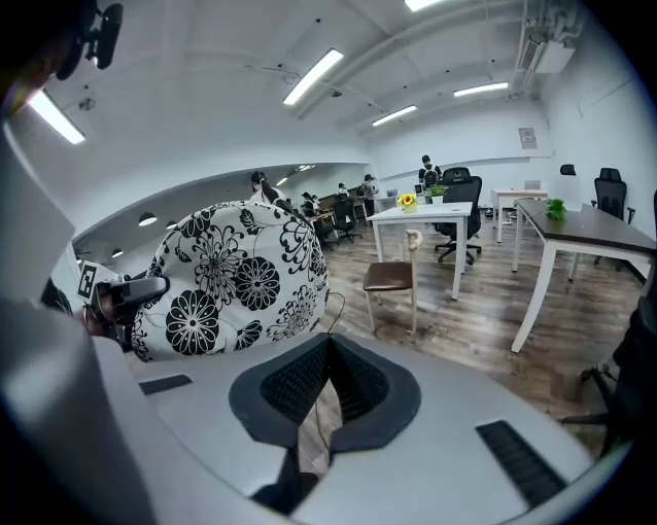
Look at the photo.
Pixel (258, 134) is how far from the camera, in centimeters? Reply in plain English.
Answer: Measured from the camera, pixel (258, 134) is 267.3 centimeters away.
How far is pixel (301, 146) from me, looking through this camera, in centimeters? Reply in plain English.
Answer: The estimated depth of pixel (301, 146) from the camera is 334.7 centimeters.
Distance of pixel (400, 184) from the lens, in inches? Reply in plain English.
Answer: Pixel (400, 184) appears at a camera distance of 183.3 inches.
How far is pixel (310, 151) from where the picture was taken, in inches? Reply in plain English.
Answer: From where the picture was taken, pixel (310, 151) is about 139.1 inches away.
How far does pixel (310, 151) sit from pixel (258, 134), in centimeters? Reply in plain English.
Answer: The actual distance between pixel (258, 134) and pixel (310, 151) is close to 137.1 centimeters.
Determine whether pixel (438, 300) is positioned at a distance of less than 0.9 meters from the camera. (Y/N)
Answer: N
